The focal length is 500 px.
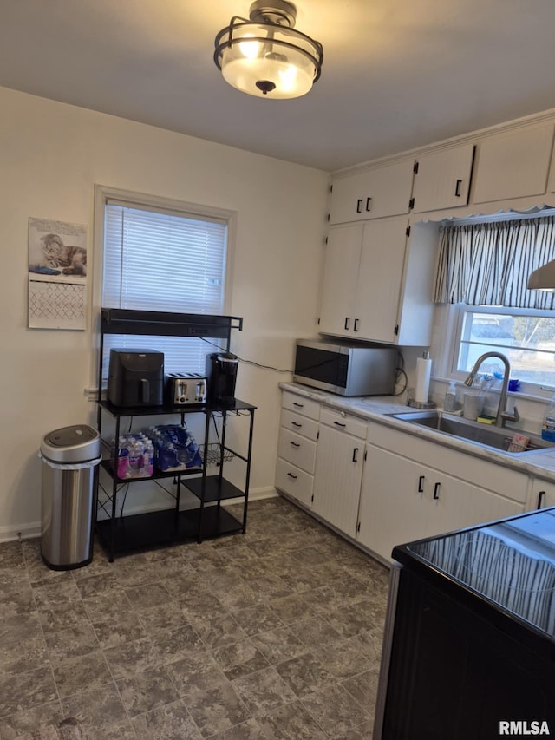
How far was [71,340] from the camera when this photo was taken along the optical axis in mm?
2980

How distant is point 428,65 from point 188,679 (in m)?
2.64

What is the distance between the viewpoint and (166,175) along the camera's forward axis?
3.15 m

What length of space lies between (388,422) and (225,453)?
133 cm

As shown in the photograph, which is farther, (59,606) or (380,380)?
(380,380)

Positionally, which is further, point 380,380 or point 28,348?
point 380,380

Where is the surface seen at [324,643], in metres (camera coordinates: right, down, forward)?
(0.21, 1.24, 2.27)

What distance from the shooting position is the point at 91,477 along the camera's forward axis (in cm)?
272

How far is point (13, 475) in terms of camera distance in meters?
2.93

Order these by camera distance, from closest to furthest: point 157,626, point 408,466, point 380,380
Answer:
point 157,626 < point 408,466 < point 380,380

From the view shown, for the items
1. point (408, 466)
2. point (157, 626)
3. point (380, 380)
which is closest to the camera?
point (157, 626)

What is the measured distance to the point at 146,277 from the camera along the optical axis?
3.19 m

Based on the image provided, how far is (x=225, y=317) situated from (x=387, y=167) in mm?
1436

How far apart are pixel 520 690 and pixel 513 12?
1.93 m

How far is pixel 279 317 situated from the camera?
12.3 feet

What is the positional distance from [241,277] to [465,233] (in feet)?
4.91

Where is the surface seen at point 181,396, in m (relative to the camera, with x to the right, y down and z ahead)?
(-0.58, 0.16, 3.01)

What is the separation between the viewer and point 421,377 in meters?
3.22

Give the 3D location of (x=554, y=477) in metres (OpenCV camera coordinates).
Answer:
(1.12, 0.44, 2.03)

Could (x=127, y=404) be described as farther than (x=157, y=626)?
Yes

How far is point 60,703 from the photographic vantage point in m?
1.82

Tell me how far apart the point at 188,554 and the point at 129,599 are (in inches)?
20.7

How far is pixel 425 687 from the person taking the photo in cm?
117
